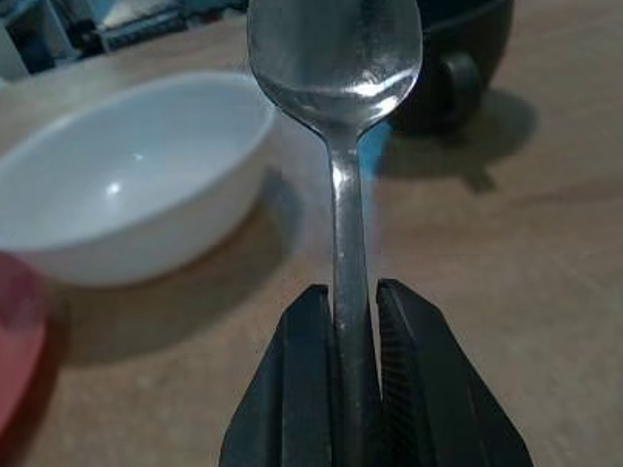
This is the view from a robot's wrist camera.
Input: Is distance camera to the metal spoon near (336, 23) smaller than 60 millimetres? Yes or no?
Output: No.
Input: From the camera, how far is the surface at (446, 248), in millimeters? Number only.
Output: 256
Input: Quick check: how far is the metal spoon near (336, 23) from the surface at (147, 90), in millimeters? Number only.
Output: 230
